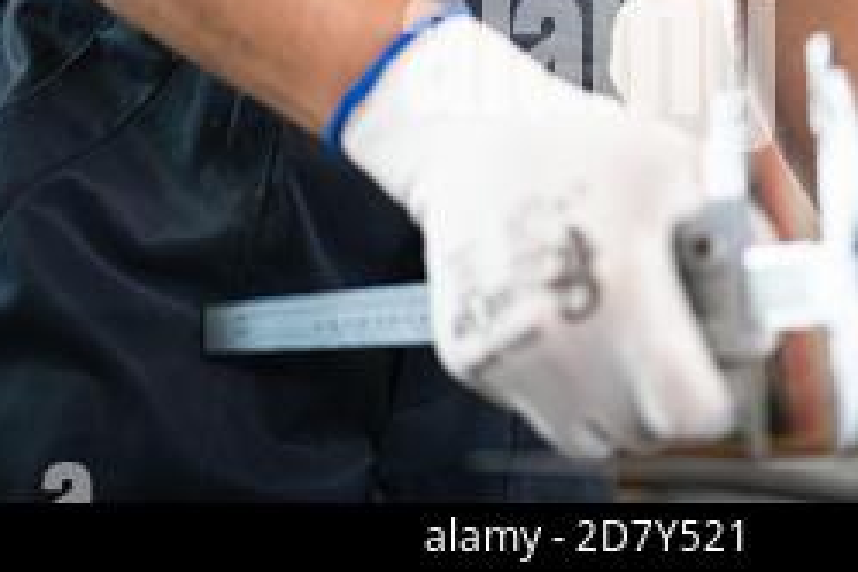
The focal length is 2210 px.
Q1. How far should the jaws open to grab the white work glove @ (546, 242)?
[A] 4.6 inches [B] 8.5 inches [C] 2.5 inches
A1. [A]

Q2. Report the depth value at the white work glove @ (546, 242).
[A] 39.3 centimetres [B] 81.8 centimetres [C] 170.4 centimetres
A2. [B]

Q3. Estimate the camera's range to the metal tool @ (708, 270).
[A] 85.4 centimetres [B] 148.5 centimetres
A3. [A]

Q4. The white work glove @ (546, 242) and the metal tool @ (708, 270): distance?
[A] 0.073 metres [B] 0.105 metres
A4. [A]

